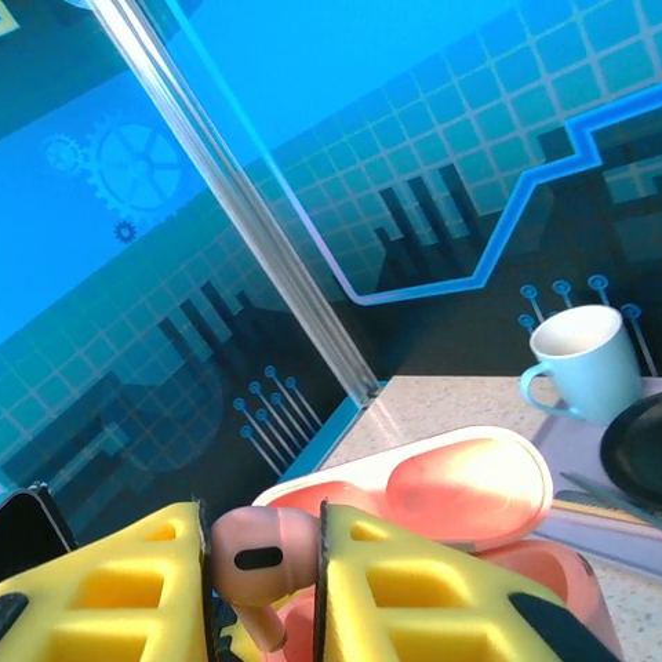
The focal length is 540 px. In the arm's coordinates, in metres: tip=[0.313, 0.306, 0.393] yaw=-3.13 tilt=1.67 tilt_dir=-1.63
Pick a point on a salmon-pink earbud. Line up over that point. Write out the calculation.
Salmon-pink earbud: at (265, 548)
Where the gripper would land: (265, 537)
Offset right in the picture: about 0.003 m
Offset up in the picture: about -0.010 m
Picture right, in the arm's axes = (cos(yaw), sin(yaw)) = (cos(-3.13), sin(-3.13)) = (-1.000, -0.012)
Picture up, in the arm's axes = (-sin(yaw), cos(yaw)) = (0.012, -1.000)
Move = offset right * picture right + offset up * picture up = 0.003 * (-1.000, -0.012) + (-0.010) * (0.012, -1.000) = (-0.003, 0.010) m
Goal = tip + move = (0.313, 0.306) + (-0.003, 0.010) = (0.310, 0.316) m
Length of the move = sqrt((-0.003)^2 + 0.010^2) = 0.010 m
Lined up before moving (within 0.02 m)? 0.010 < 0.02, so yes
